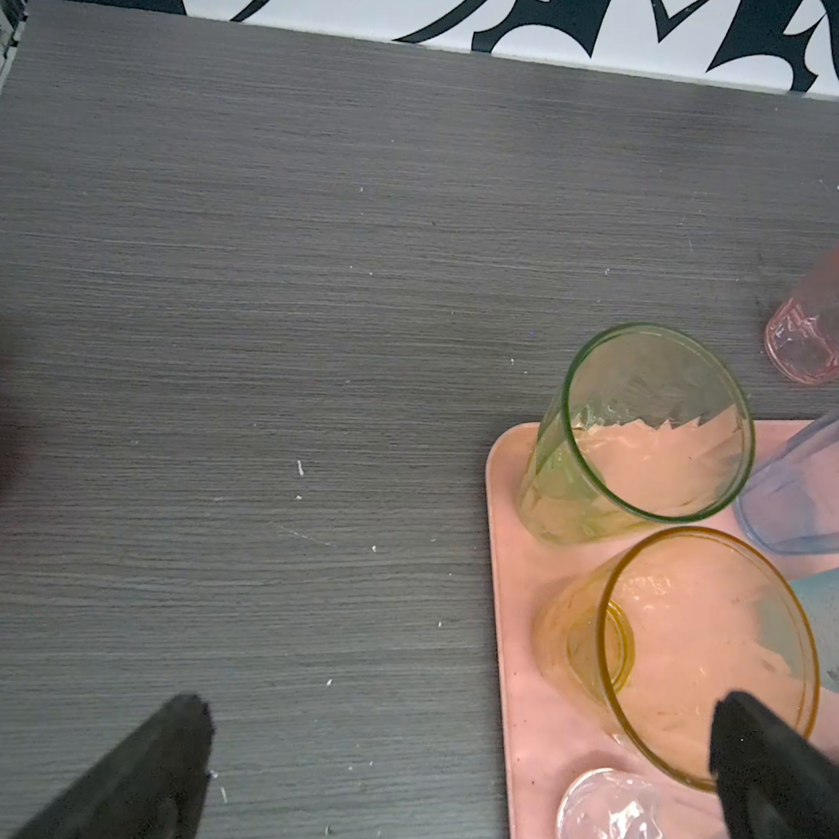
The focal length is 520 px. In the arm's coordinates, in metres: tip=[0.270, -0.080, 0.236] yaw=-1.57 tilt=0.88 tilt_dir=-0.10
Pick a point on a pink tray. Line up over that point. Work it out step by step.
Pink tray: at (555, 742)
Spot straight below the gripper: (400, 690)
Gap right in the image ≈ 0.088 m
Gap up in the image ≈ -0.026 m
Image right, in the arm's axes = (cos(yaw), sin(yaw)) = (cos(-1.57), sin(-1.57)) = (0.001, -1.000)
Image up, in the arm's axes = (-sin(yaw), cos(yaw)) = (1.000, 0.001)
Move = gap right · image right + gap up · image up = 0.088 · (0.001, -1.000) + (-0.026) · (1.000, 0.001) = (-0.026, -0.088) m
New position = tip + move = (0.270, -0.080) + (-0.026, -0.088) = (0.244, -0.168) m
Distance to move = √((-0.026)² + (-0.088)²) = 0.092 m
Lined up before the move (within 0.02 m)? 0.092 ≥ 0.02, so no
